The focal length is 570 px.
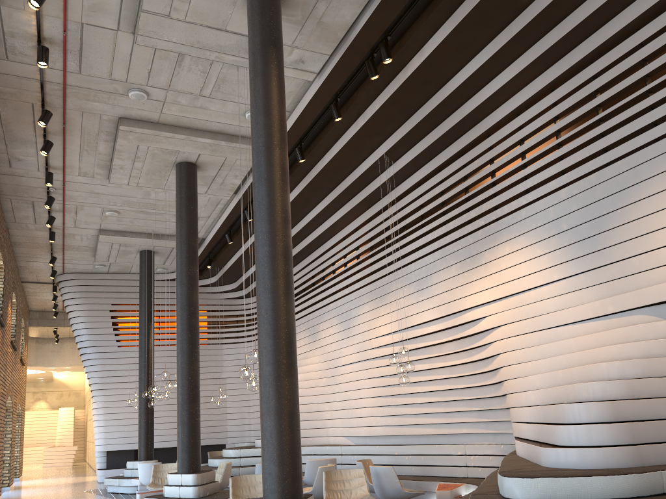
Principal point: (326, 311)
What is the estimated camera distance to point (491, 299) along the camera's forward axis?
25.6 ft

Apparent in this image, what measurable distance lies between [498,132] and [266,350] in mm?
4740

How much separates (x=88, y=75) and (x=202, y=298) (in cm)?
1068

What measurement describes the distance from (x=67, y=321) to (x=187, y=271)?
1483 cm

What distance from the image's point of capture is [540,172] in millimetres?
7224

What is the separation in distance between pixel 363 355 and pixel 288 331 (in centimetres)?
579

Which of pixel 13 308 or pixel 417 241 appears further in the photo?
pixel 13 308

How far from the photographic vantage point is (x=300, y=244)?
533 inches

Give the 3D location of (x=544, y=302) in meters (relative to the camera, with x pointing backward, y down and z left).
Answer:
(-6.93, -0.11, -2.63)

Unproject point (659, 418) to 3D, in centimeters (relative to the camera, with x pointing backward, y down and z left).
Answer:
(-480, 90, -279)

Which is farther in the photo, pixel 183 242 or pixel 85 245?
pixel 85 245

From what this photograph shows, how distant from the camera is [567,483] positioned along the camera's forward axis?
163 inches

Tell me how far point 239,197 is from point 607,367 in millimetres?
8252

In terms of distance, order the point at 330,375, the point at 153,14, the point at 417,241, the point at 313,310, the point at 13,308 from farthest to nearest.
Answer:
the point at 13,308 > the point at 313,310 > the point at 330,375 > the point at 417,241 > the point at 153,14

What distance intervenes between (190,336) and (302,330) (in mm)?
4805

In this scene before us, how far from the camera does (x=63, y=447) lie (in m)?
27.2

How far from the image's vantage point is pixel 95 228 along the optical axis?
1346cm

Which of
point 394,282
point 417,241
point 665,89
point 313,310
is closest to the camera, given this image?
point 665,89

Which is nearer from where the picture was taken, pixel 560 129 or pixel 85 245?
pixel 560 129

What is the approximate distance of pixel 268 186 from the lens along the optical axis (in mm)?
5690

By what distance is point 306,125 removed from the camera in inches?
353

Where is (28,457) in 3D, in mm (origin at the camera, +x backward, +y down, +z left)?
(-31654, 8082, 16417)

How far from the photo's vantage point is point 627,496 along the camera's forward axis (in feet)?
13.4
